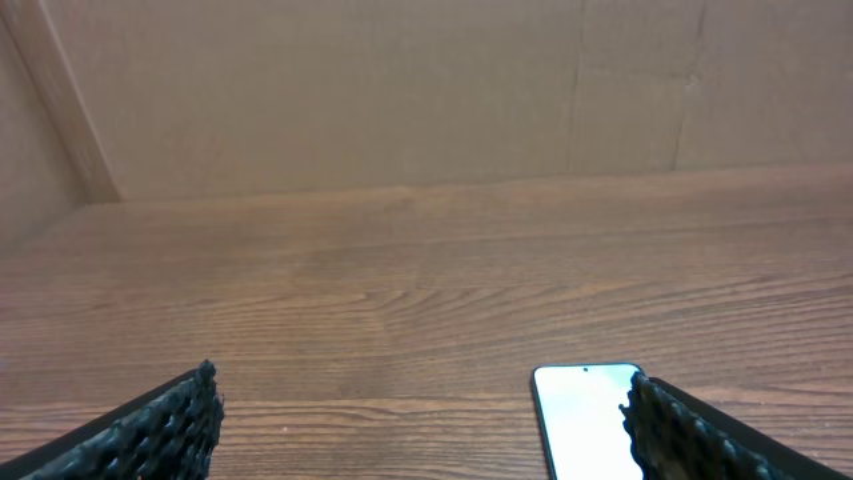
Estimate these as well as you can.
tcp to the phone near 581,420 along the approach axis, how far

Approx. 0.13 metres

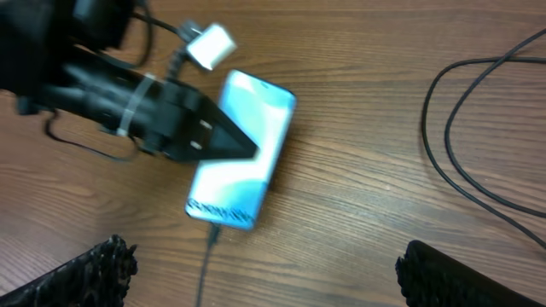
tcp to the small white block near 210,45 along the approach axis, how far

Approx. 0.20 metres

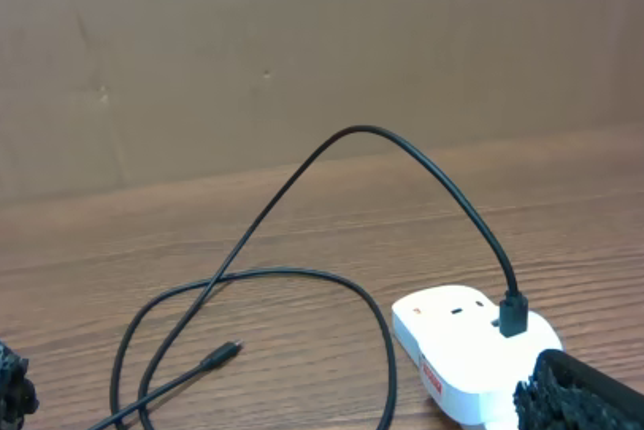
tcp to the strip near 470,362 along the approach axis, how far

Approx. 0.13 metres

